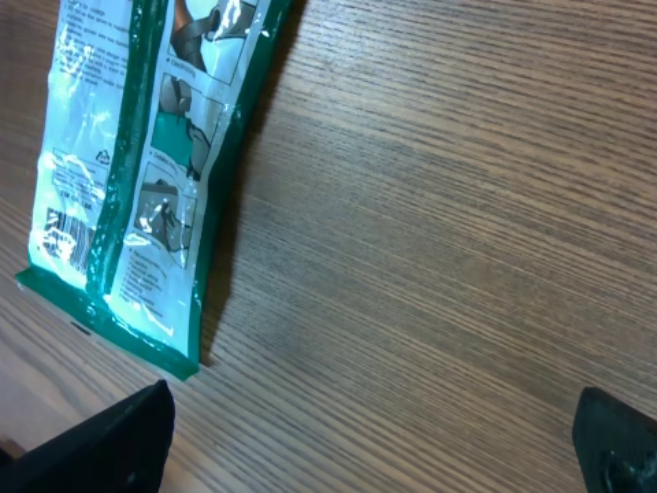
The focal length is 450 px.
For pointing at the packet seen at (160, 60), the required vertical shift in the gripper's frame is up.
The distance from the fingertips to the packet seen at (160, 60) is 0.203 m.
